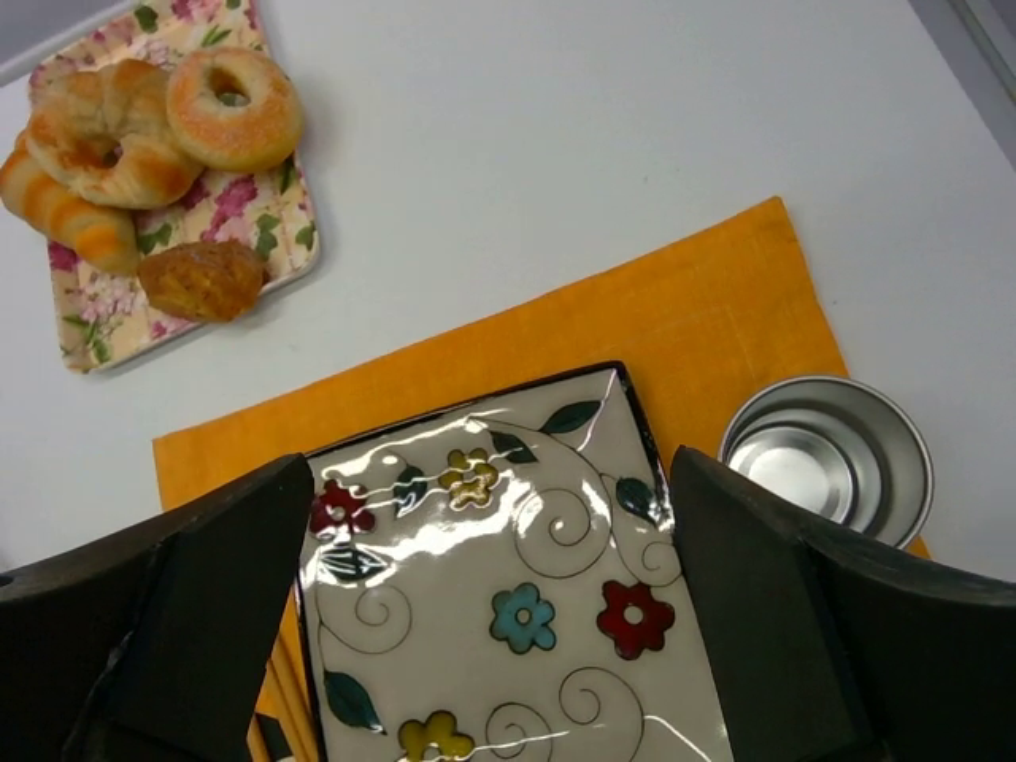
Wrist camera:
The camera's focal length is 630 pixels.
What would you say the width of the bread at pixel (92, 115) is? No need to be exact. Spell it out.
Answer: Nine centimetres
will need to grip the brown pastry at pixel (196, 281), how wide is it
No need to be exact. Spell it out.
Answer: Five centimetres
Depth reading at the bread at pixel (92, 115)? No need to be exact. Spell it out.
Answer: Forty-two centimetres
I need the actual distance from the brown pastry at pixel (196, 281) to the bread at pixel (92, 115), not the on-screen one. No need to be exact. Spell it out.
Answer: Fifteen centimetres
